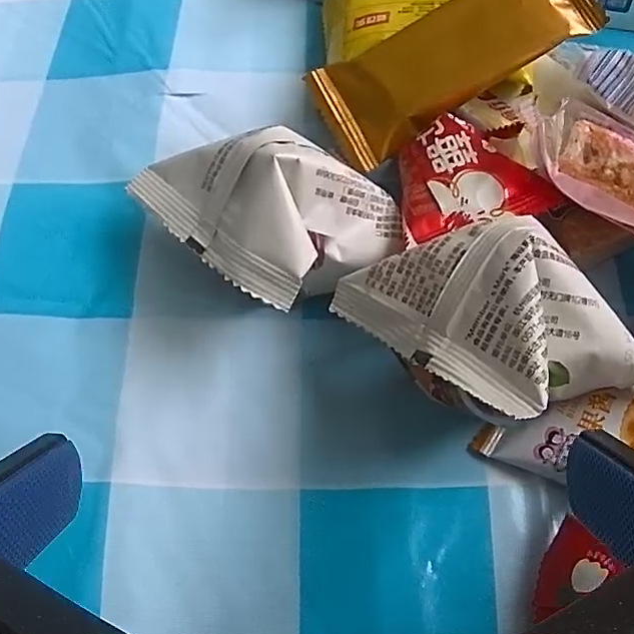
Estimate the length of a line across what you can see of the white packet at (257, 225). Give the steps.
True span ≈ 4.6 cm
Opposite edges: (221, 272), (318, 148)
Span in pixels = √((318 − 221)² + (272 − 148)²) = 157 px
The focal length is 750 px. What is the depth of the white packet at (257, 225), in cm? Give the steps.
Depth = focal length × true span / span in pixels = 750 × 4.6 / 157 = 22.0 cm
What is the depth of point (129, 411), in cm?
22.3
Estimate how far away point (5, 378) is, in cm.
22.7
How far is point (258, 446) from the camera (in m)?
0.218
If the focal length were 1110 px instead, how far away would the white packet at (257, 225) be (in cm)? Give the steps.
Depth = focal length × true span / span in pixels = 1110 × 4.6 / 157 = 32.5 cm
